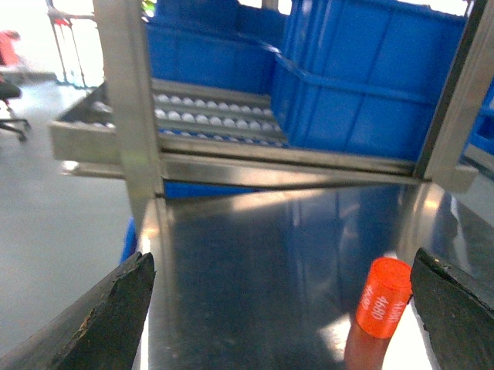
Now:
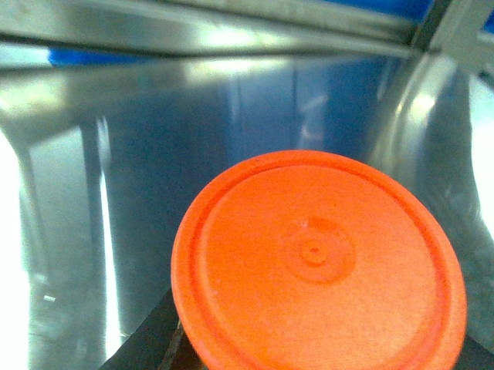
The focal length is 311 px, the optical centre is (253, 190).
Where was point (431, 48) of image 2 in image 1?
[425, 178]
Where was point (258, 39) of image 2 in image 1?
[318, 178]
